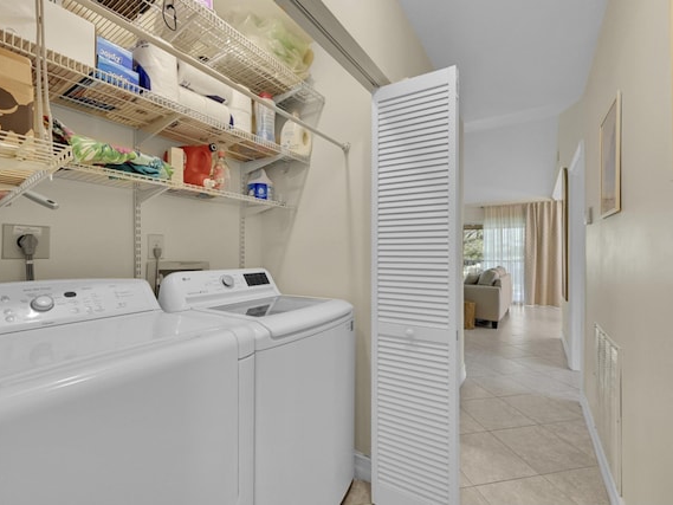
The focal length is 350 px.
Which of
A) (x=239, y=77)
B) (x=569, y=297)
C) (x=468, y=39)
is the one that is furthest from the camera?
(x=569, y=297)

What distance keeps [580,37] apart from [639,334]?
2.04 metres

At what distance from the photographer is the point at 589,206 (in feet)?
8.46

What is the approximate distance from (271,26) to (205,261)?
124cm

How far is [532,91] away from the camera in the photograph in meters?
3.21

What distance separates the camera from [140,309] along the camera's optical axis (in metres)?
1.27

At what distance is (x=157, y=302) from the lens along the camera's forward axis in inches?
53.9

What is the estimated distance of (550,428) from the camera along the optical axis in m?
2.37

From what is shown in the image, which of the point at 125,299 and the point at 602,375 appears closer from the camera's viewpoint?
the point at 125,299

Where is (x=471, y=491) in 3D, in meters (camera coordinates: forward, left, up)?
(1.76, -0.67, -1.19)

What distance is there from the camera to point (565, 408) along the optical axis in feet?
8.74

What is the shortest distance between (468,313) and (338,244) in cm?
410

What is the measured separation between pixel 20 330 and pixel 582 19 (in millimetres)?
3120

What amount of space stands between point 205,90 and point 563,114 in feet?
12.7

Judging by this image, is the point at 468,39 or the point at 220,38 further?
the point at 468,39

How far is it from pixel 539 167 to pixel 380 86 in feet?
17.6

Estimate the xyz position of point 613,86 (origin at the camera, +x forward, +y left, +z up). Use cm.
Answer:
(185, -144, 87)

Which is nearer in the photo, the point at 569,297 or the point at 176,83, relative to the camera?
the point at 176,83

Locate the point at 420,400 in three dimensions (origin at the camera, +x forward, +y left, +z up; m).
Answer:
(1.53, -0.36, -0.64)

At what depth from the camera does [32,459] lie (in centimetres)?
60

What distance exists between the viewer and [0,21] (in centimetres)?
89

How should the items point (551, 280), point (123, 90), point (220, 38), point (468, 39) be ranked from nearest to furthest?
point (123, 90) < point (220, 38) < point (468, 39) < point (551, 280)

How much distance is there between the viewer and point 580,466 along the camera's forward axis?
196 centimetres
